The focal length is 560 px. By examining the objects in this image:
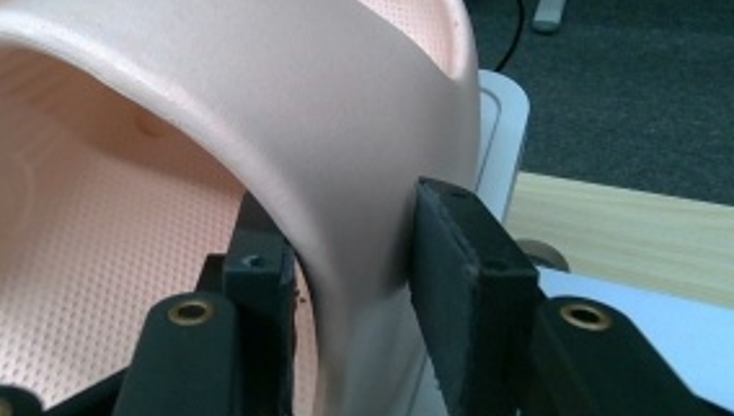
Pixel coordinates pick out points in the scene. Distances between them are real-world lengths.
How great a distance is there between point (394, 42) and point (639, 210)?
331 mm

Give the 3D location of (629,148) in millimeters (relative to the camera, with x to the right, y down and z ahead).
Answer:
(569, -132, 1301)

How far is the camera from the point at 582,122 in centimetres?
136.4

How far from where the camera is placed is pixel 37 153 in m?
0.14

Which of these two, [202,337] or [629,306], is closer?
[202,337]

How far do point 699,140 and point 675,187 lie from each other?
0.495ft

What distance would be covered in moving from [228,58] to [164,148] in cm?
10.1

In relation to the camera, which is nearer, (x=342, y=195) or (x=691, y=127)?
(x=342, y=195)

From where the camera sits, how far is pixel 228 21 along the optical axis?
0.09 meters

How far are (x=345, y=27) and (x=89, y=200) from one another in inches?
3.87

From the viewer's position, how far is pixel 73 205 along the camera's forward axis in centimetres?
15.8

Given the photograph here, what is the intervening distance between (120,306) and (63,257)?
22 mm

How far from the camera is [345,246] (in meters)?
0.09

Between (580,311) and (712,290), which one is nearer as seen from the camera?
(580,311)

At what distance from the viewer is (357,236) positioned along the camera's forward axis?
9.1 centimetres

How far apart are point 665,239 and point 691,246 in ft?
0.05

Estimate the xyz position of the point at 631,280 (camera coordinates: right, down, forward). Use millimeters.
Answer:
(163, 45, 374)

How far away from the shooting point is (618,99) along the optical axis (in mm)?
1398

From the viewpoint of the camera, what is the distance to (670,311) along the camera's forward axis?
0.34 m

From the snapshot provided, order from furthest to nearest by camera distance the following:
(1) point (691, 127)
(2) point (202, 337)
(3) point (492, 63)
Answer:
(3) point (492, 63) > (1) point (691, 127) > (2) point (202, 337)

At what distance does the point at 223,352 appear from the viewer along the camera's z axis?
61 millimetres

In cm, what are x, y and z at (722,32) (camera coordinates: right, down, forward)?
(89.0, -44.7, 150.9)

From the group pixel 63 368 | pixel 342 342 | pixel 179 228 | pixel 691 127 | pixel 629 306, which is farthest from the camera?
pixel 691 127
